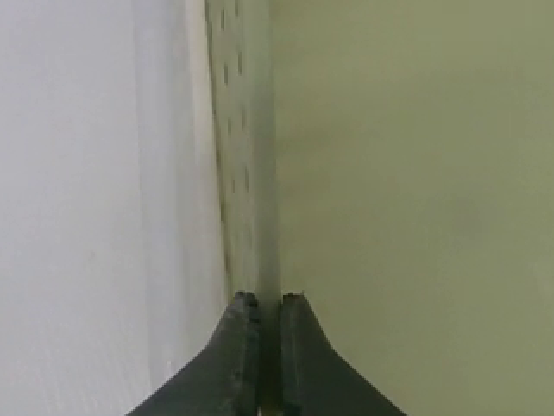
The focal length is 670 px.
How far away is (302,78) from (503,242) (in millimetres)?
106

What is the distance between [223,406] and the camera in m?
0.08

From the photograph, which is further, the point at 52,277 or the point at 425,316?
the point at 52,277

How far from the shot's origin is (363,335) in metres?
0.26

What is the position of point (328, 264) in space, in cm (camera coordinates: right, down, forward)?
(2.0, 2.2, 25.4)

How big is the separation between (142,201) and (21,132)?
89 millimetres

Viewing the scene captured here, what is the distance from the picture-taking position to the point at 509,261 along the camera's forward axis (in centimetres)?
27.6

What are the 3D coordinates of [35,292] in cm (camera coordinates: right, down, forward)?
(-14.3, 5.0, 39.5)

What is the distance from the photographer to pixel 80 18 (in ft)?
1.34

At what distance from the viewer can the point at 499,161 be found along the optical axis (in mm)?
277

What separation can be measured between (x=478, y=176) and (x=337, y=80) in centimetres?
7.1

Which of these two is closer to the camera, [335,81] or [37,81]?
[335,81]

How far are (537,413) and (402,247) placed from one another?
0.09 meters

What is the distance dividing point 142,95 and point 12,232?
0.11m

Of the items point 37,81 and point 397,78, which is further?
point 37,81

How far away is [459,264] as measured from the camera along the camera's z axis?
269 mm

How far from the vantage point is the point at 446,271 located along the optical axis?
26.7cm

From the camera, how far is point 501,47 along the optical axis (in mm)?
280

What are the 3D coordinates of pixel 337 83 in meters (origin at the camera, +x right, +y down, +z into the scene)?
(0.023, -0.048, 0.259)

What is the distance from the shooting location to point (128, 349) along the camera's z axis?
38.3 centimetres

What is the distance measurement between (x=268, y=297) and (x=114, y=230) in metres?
0.27
